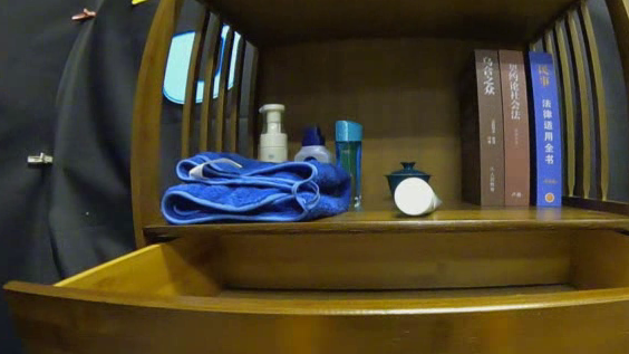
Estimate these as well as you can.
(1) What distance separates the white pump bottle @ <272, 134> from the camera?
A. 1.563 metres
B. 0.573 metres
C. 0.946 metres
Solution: B
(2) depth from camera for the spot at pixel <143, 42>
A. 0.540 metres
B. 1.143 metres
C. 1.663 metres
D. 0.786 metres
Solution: B
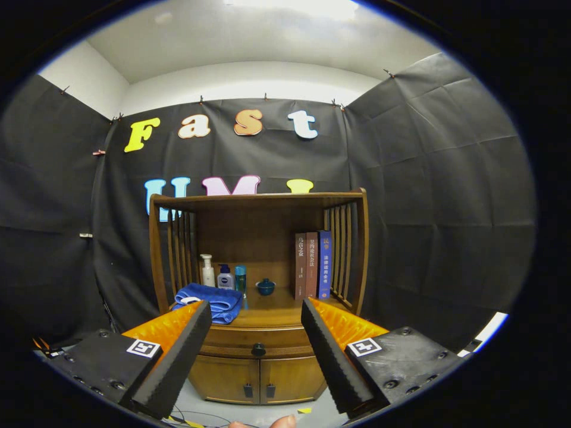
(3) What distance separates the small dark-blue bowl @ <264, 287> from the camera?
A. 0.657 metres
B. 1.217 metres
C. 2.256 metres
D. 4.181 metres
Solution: A
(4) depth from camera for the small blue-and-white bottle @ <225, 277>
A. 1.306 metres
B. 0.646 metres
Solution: B
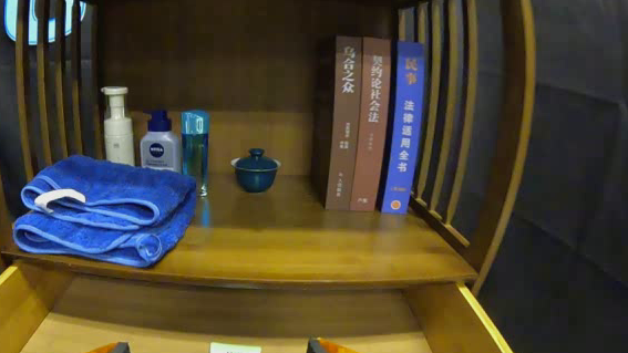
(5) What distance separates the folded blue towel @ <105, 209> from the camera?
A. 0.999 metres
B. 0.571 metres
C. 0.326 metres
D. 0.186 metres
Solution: C
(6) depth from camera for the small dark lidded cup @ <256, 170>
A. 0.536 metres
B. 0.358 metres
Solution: A
